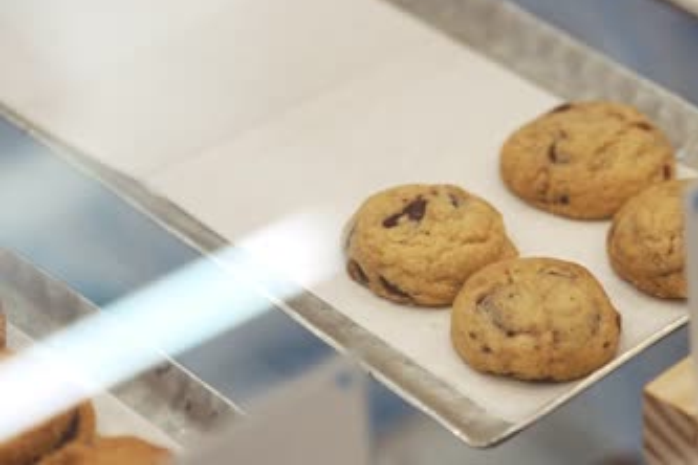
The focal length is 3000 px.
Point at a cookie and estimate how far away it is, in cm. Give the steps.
Pixel: (585, 160)
Edge pixels: (502, 168), (671, 149)
Span in the image = √((671 - 502)² + (168 - 149)²) = 170 px
Physical span ≈ 7.0 cm
Depth = focal length · physical span / span in the image = 3000 · 7.0 / 170 = 123.5 cm
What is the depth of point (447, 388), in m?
1.14
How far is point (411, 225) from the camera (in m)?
1.18
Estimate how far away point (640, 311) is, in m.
1.17
